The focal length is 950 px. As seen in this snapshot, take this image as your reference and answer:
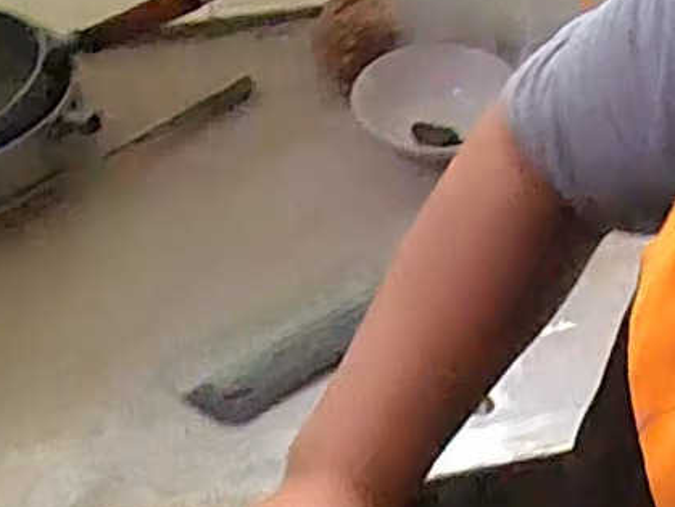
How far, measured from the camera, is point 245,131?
845 mm

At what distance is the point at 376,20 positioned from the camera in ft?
2.926

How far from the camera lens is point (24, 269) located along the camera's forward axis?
76.7cm

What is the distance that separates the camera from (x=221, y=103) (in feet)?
2.800

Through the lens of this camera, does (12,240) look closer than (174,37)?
Yes

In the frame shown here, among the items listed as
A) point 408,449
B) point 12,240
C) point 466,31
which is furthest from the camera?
point 466,31

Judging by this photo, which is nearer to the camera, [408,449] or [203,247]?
[408,449]

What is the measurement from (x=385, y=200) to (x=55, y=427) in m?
0.328

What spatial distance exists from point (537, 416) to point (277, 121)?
36.8 centimetres

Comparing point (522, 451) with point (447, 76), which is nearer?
point (522, 451)

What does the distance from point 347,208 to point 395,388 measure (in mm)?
440

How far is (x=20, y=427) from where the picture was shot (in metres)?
0.735

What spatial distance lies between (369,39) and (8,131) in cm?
32.1

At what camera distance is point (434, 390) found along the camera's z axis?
41.7 centimetres

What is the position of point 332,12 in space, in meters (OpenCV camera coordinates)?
(-0.005, -0.223, 0.871)

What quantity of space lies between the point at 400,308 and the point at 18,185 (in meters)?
0.457

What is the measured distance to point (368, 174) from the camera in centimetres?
85.4

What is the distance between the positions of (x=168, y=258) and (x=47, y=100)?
0.159 meters

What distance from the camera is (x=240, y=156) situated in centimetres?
83.6

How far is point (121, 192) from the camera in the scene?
0.800 metres

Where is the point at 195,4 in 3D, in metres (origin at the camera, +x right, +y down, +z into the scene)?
(-0.122, -0.215, 0.821)

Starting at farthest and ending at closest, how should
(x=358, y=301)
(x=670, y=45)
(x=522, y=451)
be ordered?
(x=358, y=301)
(x=522, y=451)
(x=670, y=45)

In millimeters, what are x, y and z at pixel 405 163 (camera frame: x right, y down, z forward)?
(61, -82, 857)
